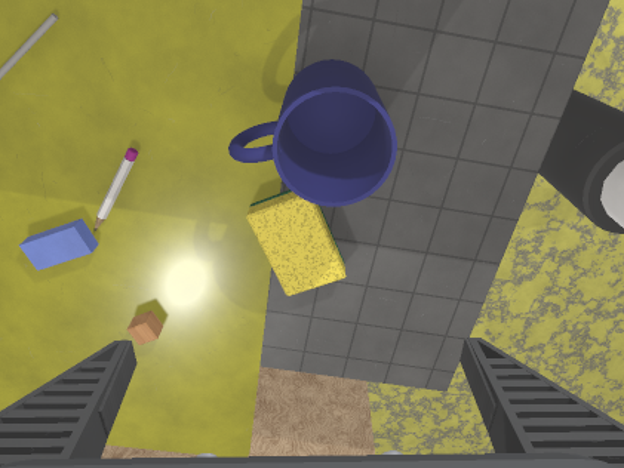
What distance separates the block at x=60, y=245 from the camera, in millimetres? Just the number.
432
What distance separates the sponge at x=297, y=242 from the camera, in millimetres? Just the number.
417
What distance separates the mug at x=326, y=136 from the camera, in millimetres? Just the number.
394
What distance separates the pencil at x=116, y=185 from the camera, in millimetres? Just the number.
412
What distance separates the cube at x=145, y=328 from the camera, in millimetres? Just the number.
469
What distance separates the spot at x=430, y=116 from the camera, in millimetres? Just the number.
389
